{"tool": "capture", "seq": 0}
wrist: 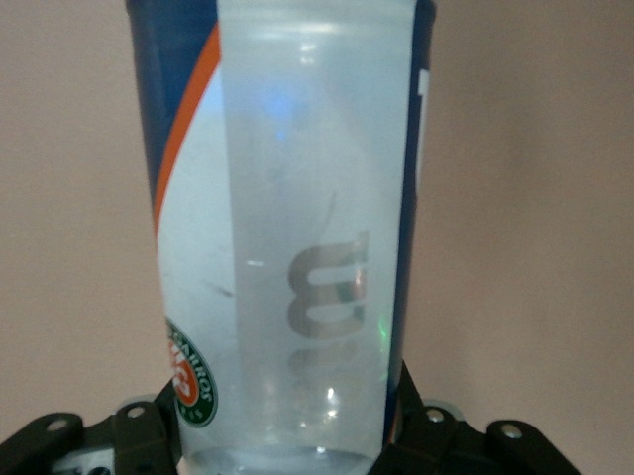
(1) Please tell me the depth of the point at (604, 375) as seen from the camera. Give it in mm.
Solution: 234mm
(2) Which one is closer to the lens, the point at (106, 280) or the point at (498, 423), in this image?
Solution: the point at (498, 423)
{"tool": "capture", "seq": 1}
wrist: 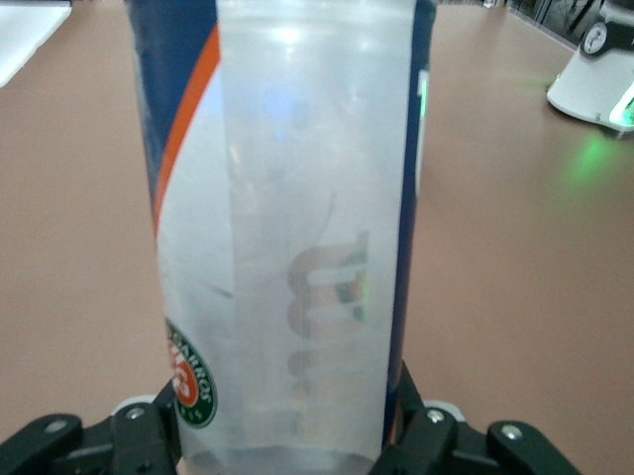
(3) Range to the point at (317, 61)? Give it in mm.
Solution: 72mm
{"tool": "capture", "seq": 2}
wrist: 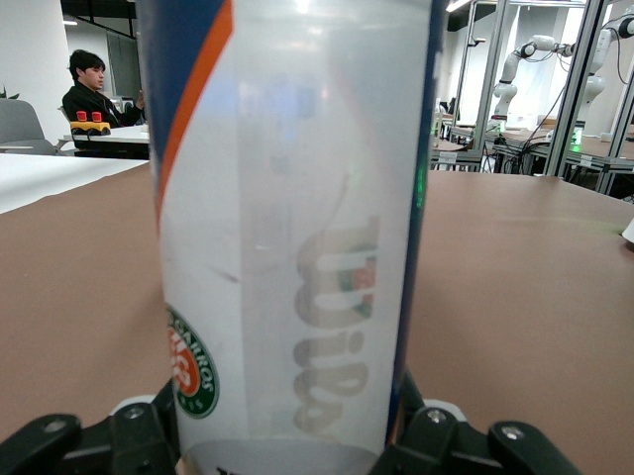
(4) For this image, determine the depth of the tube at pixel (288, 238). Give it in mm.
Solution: 83mm
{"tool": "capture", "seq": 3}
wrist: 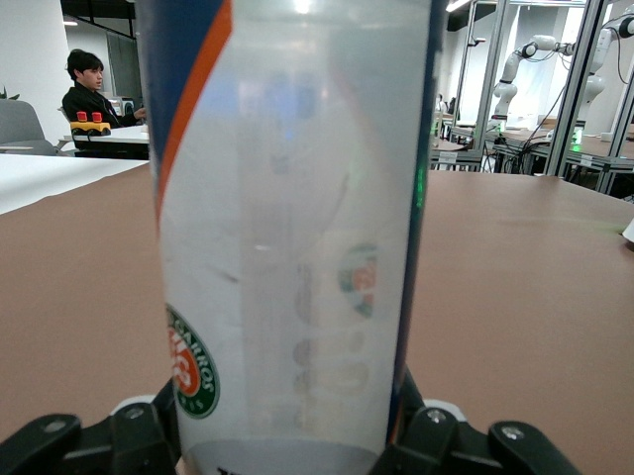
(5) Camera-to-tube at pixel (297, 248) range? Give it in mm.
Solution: 83mm
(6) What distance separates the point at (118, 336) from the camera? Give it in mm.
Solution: 302mm
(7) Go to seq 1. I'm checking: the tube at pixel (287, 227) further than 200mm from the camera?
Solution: nope
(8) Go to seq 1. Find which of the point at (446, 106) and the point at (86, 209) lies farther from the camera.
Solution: the point at (446, 106)
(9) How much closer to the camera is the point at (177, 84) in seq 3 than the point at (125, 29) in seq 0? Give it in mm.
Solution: 129mm
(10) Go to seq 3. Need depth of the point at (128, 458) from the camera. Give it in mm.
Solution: 85mm
